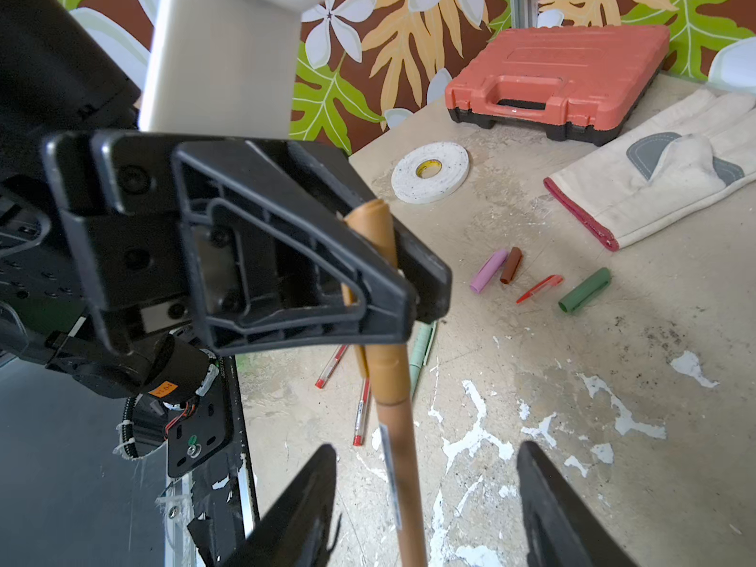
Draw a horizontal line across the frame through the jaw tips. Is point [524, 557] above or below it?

below

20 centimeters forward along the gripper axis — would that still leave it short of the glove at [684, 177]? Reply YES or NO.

YES

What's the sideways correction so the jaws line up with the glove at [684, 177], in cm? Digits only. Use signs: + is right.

27.4

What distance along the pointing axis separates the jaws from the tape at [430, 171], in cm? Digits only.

44.8

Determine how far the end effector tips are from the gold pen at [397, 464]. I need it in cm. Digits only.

1.7

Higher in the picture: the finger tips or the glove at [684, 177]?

the glove at [684, 177]

